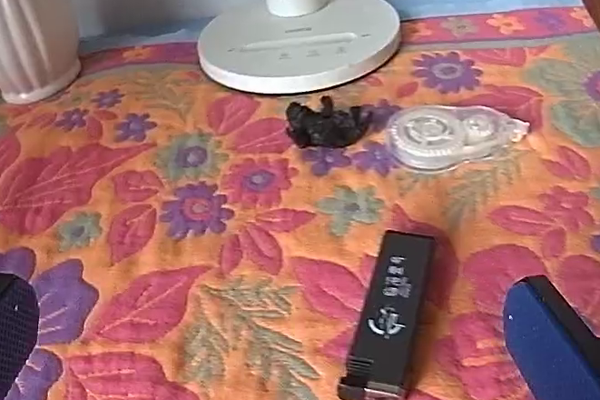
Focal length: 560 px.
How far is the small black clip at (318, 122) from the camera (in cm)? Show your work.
Real size ~ 4.9 cm
Opposite edges: (286, 121), (371, 124)
Size in the image = sqrt((371 - 286)**2 + (124 - 121)**2) = 85 px
Distance from the camera = focal length * real size / size in the image = 560 * 4.9 / 85 = 32.3 cm
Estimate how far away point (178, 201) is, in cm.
29.8
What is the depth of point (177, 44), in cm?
46.5
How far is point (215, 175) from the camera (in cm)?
31.5
